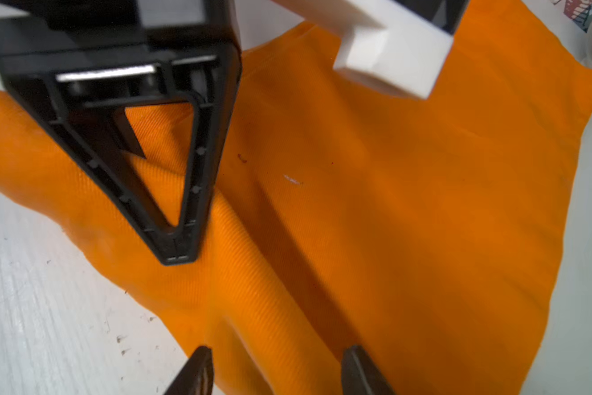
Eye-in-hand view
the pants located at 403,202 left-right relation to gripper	right
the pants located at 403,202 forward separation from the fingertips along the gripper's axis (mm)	127
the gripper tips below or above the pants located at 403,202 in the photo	below
